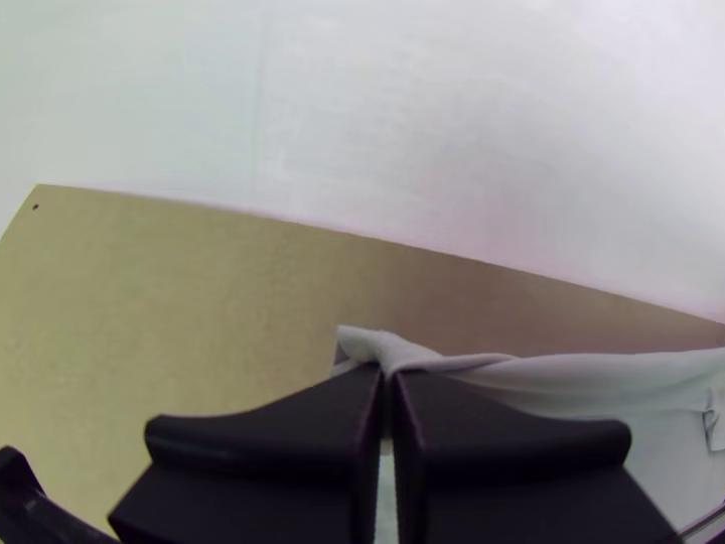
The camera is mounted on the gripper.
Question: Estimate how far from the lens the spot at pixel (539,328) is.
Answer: Somewhere near 24 cm.

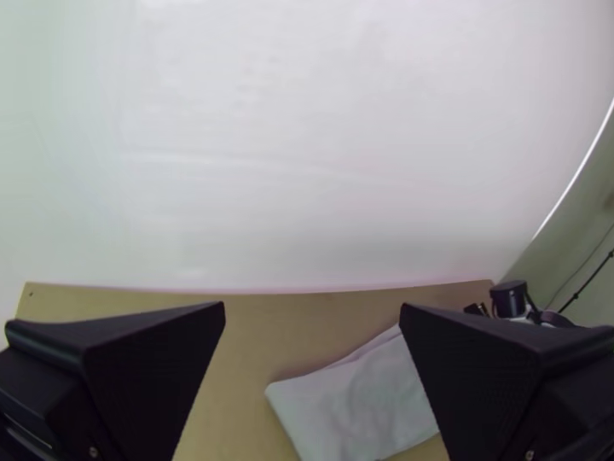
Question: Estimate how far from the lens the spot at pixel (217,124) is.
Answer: Somewhere near 33 cm.

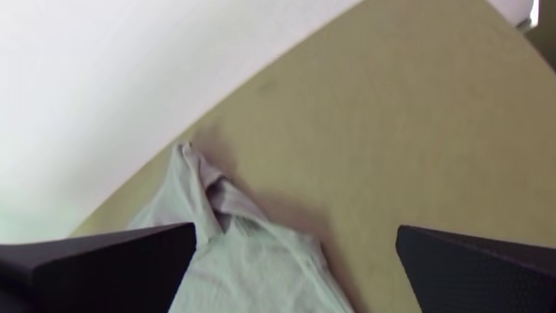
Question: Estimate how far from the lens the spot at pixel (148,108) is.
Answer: Somewhere near 53 cm.

